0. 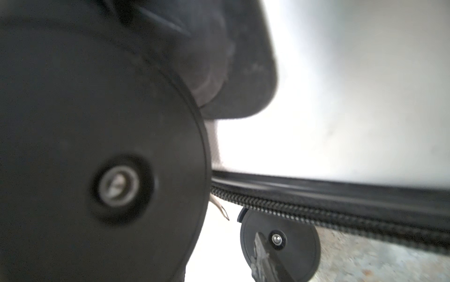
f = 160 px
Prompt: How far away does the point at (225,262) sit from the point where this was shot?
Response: 17.3 cm.

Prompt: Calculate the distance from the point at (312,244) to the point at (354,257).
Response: 2.9 cm.

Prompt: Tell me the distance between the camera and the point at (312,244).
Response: 13.8 cm.

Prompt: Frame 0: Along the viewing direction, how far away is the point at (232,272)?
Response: 16.5 cm.

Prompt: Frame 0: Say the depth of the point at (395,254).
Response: 11.5 cm.

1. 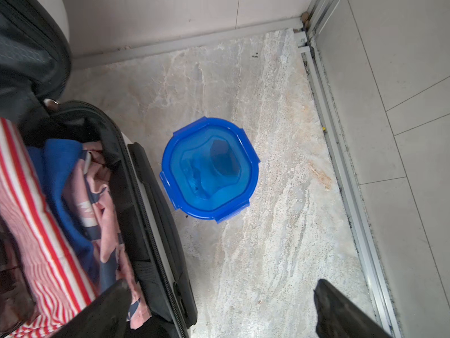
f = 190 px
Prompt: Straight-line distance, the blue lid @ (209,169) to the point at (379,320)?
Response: 39.9 cm.

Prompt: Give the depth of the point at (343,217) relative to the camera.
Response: 32.0 cm.

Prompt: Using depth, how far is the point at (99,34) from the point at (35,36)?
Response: 18.5 cm.

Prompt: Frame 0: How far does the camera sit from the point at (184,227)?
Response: 6.3 cm.

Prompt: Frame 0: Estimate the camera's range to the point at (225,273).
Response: 16.9 cm.

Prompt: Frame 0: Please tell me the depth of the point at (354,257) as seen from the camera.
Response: 12.4 cm.

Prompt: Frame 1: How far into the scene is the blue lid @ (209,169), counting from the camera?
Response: 19.1 cm.

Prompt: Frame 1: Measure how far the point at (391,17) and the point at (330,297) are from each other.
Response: 36.2 cm.

